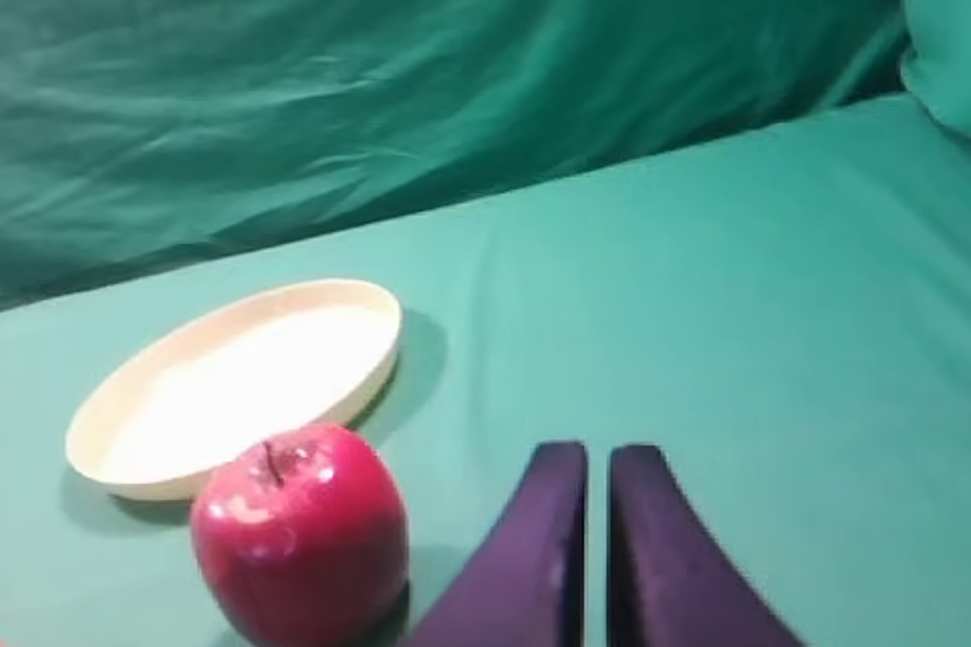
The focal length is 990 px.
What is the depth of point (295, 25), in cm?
72.7
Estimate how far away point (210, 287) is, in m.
0.732
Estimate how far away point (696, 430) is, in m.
0.434
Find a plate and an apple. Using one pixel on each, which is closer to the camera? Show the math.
Plate: at (289, 357), depth ≈ 59.0 cm
Apple: at (297, 523), depth ≈ 34.6 cm
Depths: 34.6 < 59.0
Closer to the camera: apple
